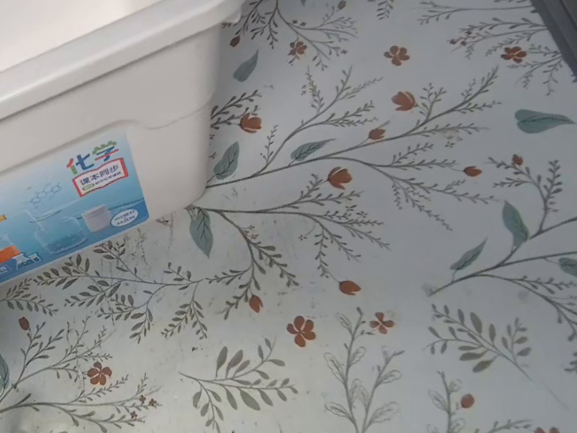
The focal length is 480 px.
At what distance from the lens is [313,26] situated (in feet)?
1.374

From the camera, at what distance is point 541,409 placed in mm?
302

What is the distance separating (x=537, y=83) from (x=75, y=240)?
0.325 m

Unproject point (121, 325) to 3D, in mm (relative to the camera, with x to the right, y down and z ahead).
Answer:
(-107, 66, 294)

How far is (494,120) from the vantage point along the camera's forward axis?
38.6 centimetres

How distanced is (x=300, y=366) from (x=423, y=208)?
126 millimetres

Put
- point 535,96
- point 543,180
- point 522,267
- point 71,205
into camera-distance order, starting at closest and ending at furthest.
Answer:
point 71,205
point 522,267
point 543,180
point 535,96

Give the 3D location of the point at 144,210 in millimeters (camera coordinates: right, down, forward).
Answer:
(-92, -4, 301)

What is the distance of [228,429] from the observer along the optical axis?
0.275m

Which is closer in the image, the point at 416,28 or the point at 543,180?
the point at 543,180

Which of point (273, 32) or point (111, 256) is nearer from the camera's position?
point (111, 256)

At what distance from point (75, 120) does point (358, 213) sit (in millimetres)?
201

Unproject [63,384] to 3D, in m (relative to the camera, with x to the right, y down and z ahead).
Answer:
(-0.139, 0.099, 0.272)

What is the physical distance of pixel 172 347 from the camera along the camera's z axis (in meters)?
0.292

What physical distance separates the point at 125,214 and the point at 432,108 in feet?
0.738

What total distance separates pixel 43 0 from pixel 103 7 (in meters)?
0.050

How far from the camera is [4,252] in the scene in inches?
10.05

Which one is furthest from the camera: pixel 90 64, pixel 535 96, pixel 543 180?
pixel 535 96

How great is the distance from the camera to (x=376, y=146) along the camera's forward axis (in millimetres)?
371

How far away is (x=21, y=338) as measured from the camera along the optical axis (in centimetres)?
28.1

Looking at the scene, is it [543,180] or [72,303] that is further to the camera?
[543,180]

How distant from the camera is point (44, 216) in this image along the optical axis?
0.248 metres

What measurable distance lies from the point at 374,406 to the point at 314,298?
66 mm
